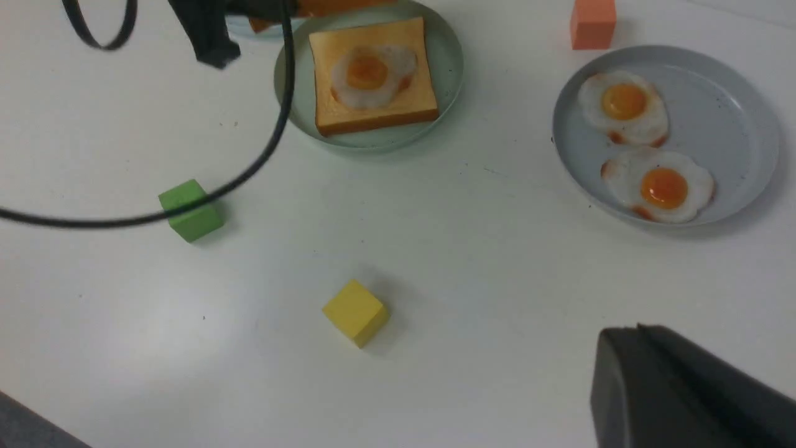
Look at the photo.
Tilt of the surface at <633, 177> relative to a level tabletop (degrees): 3
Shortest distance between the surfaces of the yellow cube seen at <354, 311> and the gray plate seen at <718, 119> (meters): 0.204
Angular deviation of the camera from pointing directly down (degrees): 26
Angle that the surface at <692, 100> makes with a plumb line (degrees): 89
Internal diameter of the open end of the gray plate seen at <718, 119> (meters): 0.172
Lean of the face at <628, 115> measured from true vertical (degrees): 77
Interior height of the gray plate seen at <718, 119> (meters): 0.014
